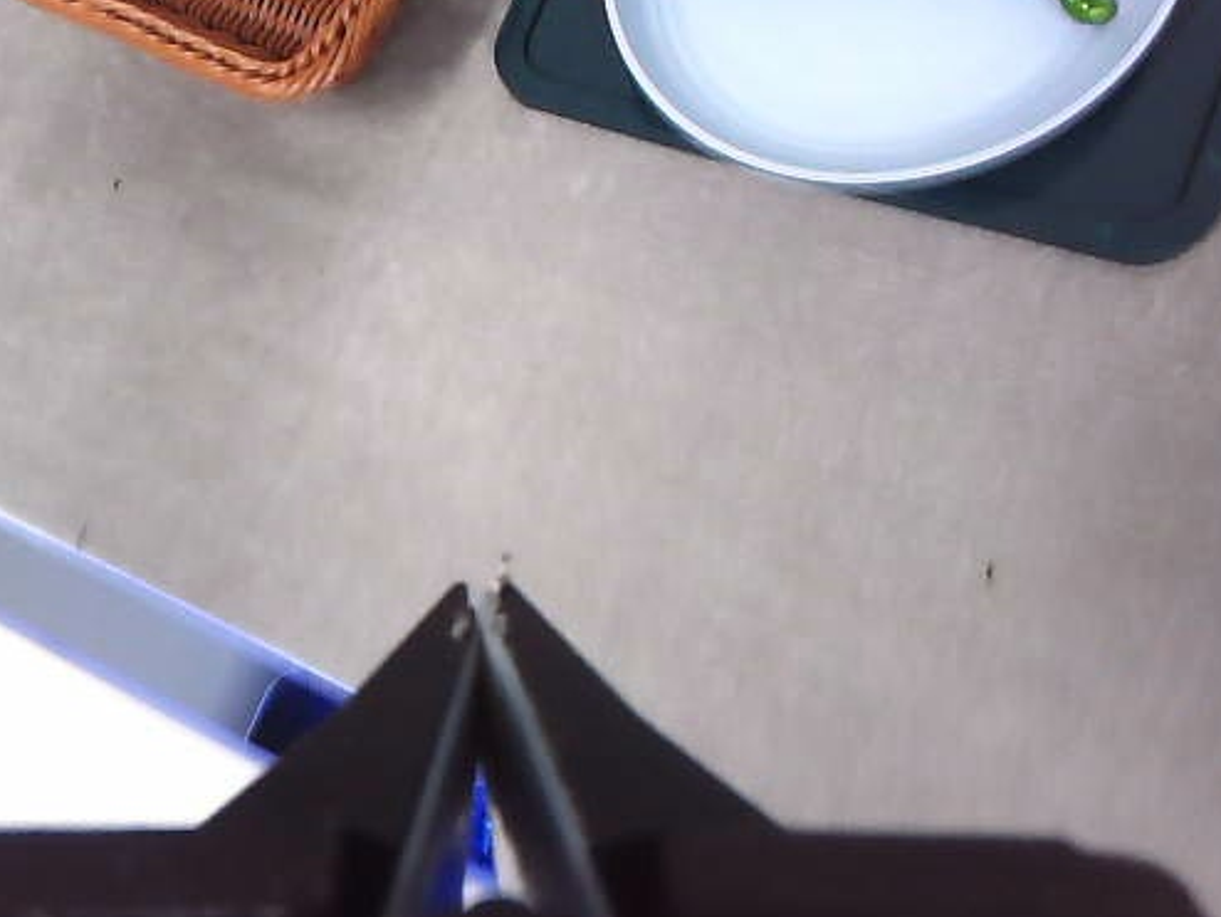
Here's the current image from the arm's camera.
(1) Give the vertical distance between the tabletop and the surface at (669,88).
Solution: About 1.7 cm
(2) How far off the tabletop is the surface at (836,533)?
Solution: About 0.0 cm
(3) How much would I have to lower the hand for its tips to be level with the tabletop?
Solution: About 27.8 cm
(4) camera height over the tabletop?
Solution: About 40.0 cm
